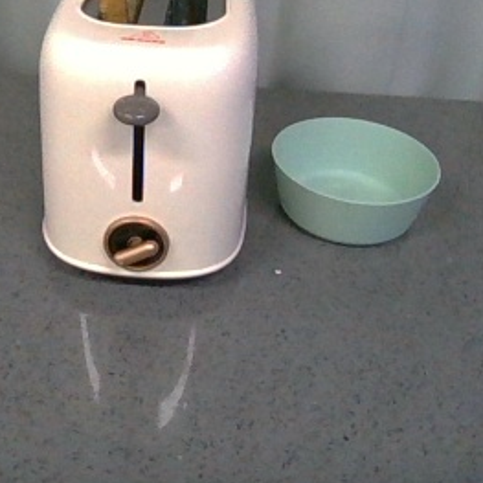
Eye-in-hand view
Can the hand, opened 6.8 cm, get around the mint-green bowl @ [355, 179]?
no
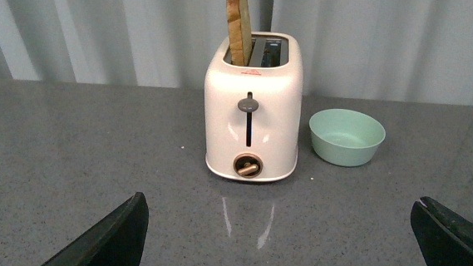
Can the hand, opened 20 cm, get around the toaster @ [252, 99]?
yes
